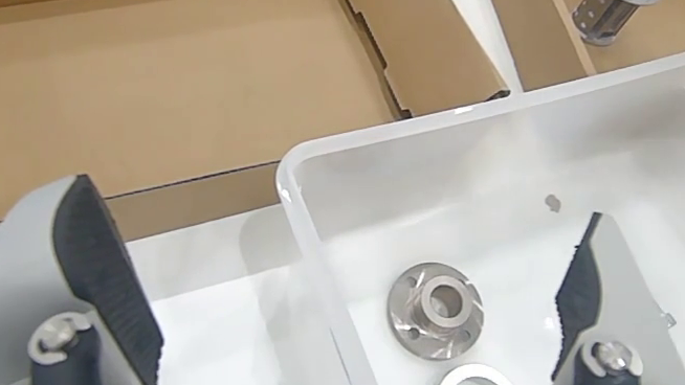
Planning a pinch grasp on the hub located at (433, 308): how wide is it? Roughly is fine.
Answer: 6 centimeters
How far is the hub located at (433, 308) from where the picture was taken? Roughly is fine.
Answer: 29 centimeters
